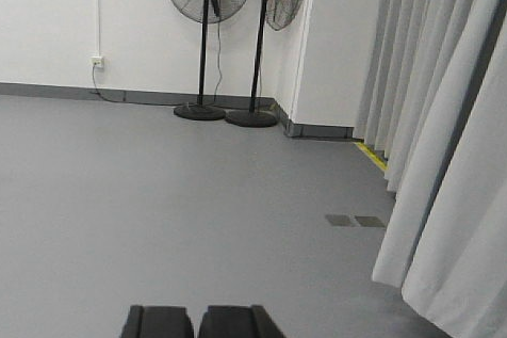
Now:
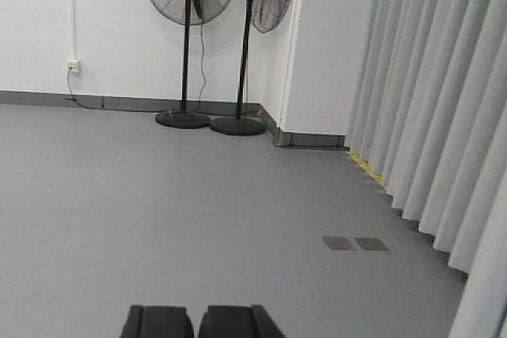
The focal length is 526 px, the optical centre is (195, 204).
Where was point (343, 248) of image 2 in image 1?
[343, 225]
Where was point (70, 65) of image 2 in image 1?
[95, 61]
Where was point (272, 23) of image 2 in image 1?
[285, 21]
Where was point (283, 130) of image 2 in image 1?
[294, 122]
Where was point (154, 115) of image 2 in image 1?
[173, 108]
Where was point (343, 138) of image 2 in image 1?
[351, 129]
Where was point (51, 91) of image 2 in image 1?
[77, 85]
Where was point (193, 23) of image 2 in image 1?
[210, 22]
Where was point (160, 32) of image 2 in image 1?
[179, 30]
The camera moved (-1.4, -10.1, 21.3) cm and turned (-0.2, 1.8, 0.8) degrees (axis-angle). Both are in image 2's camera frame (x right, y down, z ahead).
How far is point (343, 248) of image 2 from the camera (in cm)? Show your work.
Match in image 1: (343, 225)
Lens distortion: small
Without the rotation = (343, 225) rotated by (0.2, -1.8, -0.8) degrees = (326, 221)
Parallax in y = 221 − 248 = -27 px
Pixels from centre = 221 − 204 = 17 px
Depth = (focal length × move down − pixels from centre × move ahead) ÷ parallax = (526 × (-10.1) − 17 × 21.3) ÷ (-27) = (-5312.6 − 362.1) ÷ (-27) = -5674.7 ÷ (-27) = 210.2 cm
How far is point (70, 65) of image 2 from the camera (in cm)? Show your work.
Match in image 1: (95, 61)
Lens distortion: small
Without the rotation = (95, 61) rotated by (0.2, -1.8, -0.8) degrees = (76, 60)
Parallax in x = 76 − 70 = 6 px, too small to triangulate
Depth ≈ 372.6 cm
